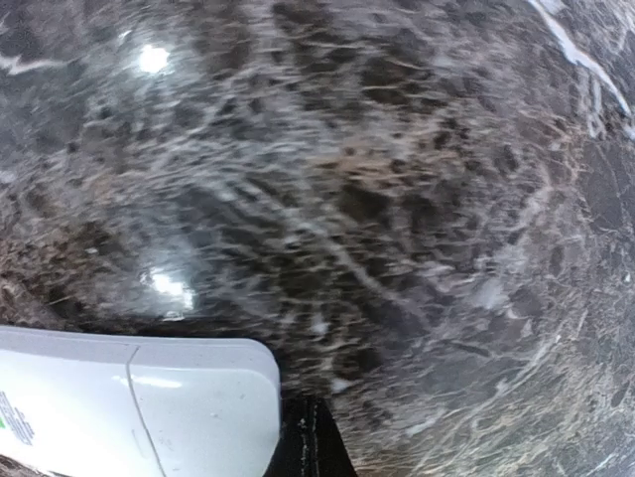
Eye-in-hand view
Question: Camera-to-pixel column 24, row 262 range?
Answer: About 0.078m.

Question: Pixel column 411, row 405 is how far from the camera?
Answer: Depth: 0.098m.

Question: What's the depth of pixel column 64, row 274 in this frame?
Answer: Its depth is about 0.080m.

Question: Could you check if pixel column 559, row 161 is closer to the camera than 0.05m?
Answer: No

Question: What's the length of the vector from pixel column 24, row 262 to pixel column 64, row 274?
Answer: Estimated: 0.017m.

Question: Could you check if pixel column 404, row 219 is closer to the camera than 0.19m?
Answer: Yes

